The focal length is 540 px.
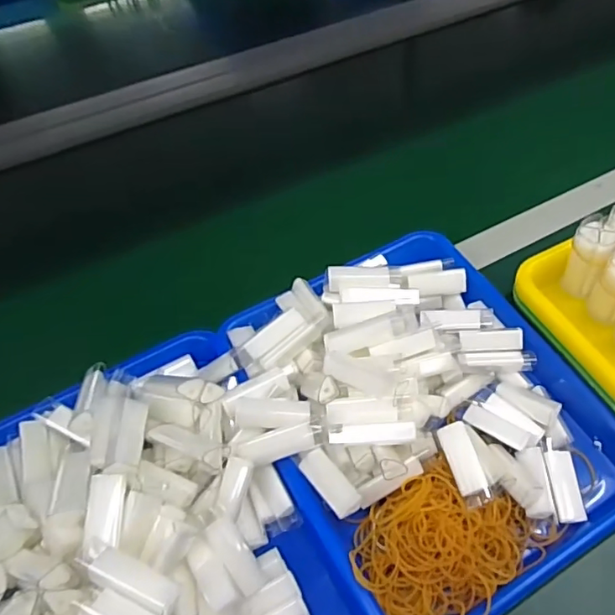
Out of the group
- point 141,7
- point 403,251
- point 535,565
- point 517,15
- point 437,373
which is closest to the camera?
point 535,565

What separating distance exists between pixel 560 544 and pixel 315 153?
1459mm

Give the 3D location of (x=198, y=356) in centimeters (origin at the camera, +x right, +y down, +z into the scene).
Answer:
(-9.1, 4.8, 51.1)

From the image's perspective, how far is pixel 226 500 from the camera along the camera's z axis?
40.1 centimetres

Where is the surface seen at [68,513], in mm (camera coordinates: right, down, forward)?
(-151, 139, 381)

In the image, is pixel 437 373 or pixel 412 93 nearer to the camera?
pixel 437 373

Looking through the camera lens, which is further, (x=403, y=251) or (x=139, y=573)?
(x=403, y=251)

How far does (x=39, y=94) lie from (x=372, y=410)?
1667 millimetres

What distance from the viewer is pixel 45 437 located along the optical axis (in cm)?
45.4

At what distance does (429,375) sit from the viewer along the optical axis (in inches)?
17.39

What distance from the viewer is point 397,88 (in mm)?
1604

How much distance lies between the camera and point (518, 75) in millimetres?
1673

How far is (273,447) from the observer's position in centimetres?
42.5

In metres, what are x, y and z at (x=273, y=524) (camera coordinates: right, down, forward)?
(-0.023, 0.167, 0.408)

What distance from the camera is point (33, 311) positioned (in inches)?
49.94

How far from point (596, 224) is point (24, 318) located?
3.797ft

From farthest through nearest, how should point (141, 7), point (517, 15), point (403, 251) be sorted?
point (517, 15), point (141, 7), point (403, 251)

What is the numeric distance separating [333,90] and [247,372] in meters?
1.31

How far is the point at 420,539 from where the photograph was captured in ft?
1.19

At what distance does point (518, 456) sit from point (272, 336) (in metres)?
0.23

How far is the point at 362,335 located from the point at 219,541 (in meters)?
0.19

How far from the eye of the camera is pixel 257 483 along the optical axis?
1.378ft

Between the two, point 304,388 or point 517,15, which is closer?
point 304,388
